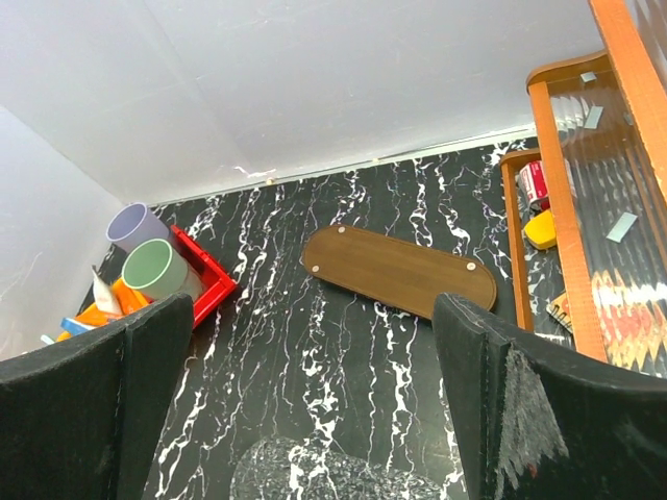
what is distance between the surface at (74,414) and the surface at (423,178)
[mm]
667 mm

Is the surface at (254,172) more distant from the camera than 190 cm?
no

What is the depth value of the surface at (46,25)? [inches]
25.8 in

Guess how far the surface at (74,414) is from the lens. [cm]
7.8 cm

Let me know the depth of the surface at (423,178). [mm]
694 mm

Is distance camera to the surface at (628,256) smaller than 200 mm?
no

